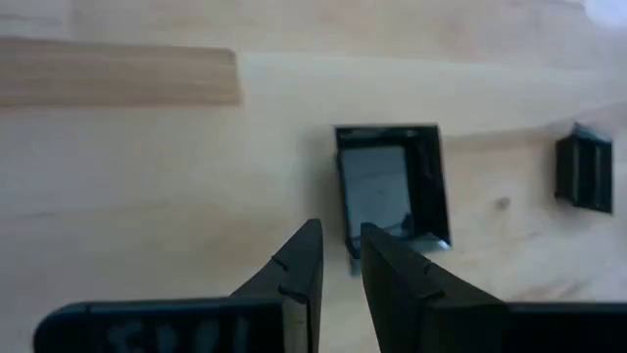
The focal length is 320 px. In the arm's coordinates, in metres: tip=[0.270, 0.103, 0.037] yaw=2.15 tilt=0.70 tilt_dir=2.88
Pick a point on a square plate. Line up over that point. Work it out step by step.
Square plate: at (390, 186)
Spot straight below the gripper: (298, 229)
Gap right in the picture ≈ 0.049 m
Gap up in the picture ≈ 0.020 m
Picture right, in the arm's axes = (cos(yaw), sin(yaw)) = (cos(2.15), sin(2.15)) = (-0.547, 0.837)
Picture up, in the arm's axes = (-sin(yaw), cos(yaw)) = (-0.837, -0.547)
Move = gap right * picture right + gap up * picture up = 0.049 * (-0.547, 0.837) + 0.020 * (-0.837, -0.547) = (-0.044, 0.030) m
Target = tip + move = (0.270, 0.103) + (-0.044, 0.030) = (0.226, 0.133) m
Distance to move = sqrt((-0.044)^2 + 0.030^2) = 0.053 m
Already lined up (within 0.02 m)? 0.053 >= 0.02, so no
